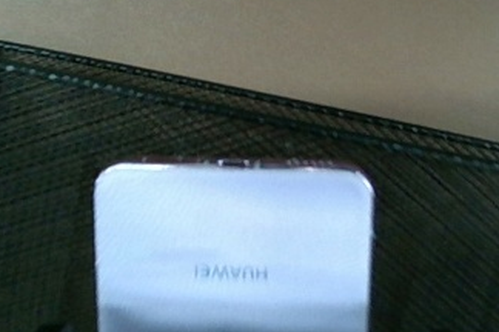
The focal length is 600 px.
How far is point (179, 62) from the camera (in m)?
0.234
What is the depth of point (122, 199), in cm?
15.8
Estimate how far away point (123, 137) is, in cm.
23.4
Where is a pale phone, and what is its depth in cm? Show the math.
Position in the image: (234, 317)
Opposite edges: (97, 311), (368, 319)
Size in pixels = sqrt((368 - 97)^2 + (319 - 311)^2) = 271 px
Real size: about 7.3 cm
Distance from the camera = focal length * real size / size in pixels = 600 * 7.3 / 271 = 16.2 cm
